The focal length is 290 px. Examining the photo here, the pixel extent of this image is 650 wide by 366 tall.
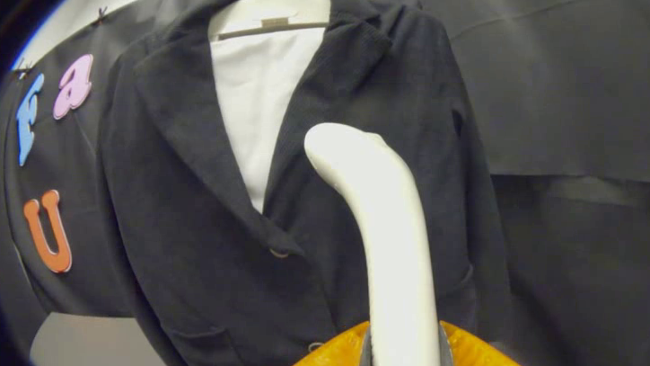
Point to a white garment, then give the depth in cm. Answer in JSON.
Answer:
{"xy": [260, 98], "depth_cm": 24.6}

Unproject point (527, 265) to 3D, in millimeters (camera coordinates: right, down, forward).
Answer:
(402, 192, 458)

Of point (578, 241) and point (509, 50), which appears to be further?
point (509, 50)

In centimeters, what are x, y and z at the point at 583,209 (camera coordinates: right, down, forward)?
(40.0, 3.8, 32.0)

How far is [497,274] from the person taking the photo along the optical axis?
288mm

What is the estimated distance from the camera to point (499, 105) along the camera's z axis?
0.476 meters

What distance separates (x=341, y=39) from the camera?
0.238 metres

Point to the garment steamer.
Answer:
[390,258]

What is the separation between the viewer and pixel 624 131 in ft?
0.752

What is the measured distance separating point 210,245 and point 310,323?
11.9cm

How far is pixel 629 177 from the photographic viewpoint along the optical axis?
8.96 inches

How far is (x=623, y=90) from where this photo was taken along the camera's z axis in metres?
0.217

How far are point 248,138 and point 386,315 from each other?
19.7 cm

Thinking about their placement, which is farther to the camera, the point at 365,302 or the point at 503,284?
the point at 503,284

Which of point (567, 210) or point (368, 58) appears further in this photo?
point (567, 210)

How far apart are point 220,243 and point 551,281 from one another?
558 millimetres

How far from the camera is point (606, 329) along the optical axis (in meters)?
0.249

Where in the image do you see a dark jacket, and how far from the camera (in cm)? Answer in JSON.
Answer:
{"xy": [206, 242], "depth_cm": 23.1}

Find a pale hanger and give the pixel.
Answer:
(277, 2)

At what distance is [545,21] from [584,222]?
43.1 cm

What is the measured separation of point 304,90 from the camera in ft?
0.774
